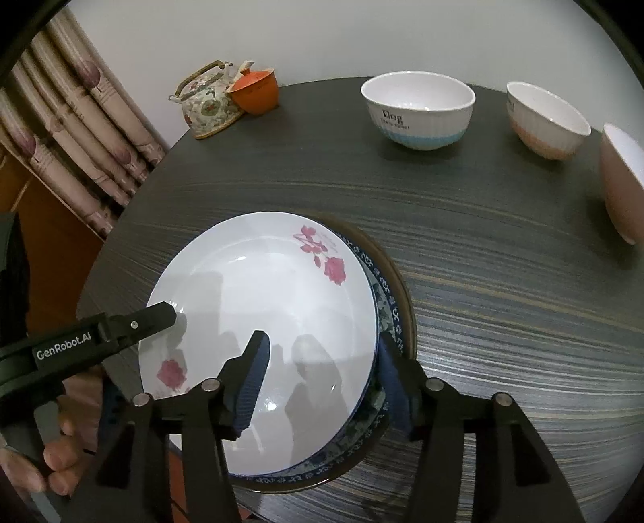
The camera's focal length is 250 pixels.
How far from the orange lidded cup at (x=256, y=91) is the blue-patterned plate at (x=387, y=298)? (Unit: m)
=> 0.350
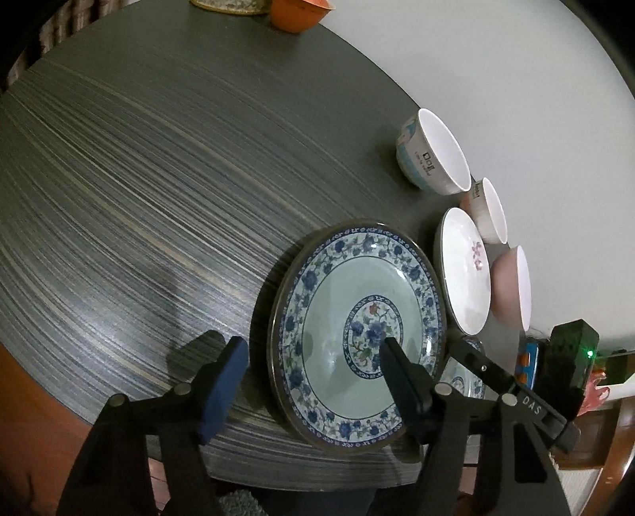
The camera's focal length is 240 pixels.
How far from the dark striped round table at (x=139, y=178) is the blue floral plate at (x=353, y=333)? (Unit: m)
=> 0.209
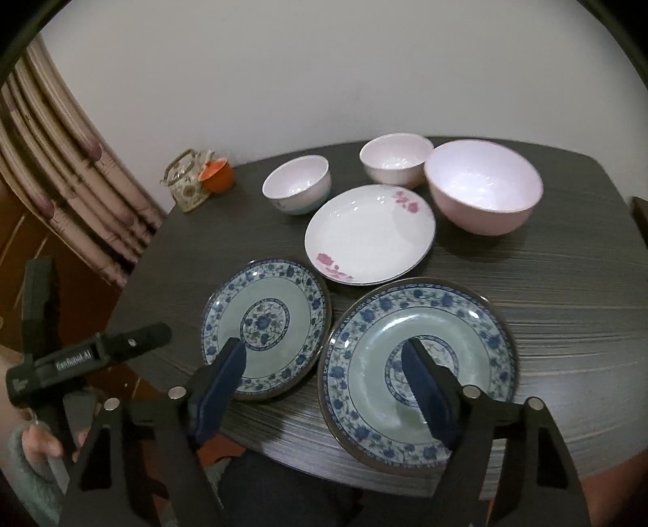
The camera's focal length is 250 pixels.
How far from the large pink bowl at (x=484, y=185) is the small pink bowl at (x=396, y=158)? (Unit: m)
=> 0.147
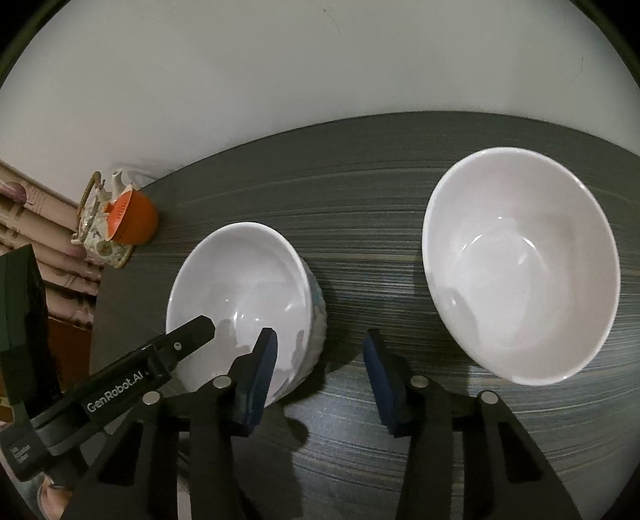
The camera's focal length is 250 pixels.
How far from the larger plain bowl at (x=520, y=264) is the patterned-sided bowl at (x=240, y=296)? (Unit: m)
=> 0.183
